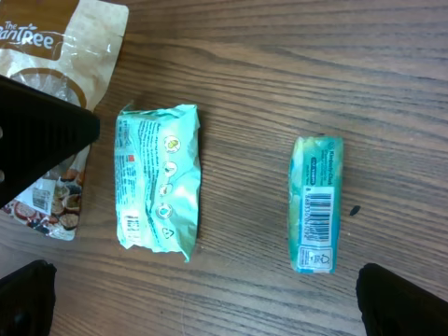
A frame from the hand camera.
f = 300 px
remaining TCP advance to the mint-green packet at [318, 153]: 0.08 m
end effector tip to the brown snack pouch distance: 0.25 m
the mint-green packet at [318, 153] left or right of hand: right
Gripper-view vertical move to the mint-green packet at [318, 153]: up
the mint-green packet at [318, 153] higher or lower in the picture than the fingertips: higher
